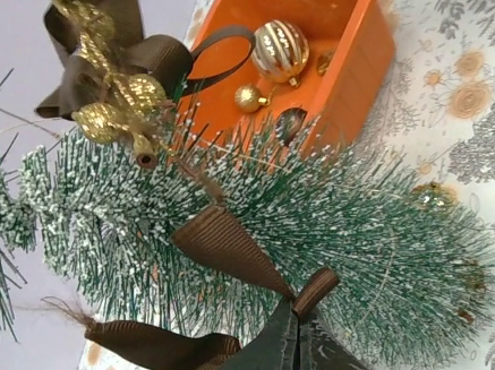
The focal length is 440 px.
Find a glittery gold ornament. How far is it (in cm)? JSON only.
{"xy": [281, 54], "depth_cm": 54.1}
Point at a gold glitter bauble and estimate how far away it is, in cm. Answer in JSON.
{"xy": [100, 120], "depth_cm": 13.1}
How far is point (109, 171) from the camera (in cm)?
13.8
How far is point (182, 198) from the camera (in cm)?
14.2
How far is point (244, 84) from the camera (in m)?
0.627
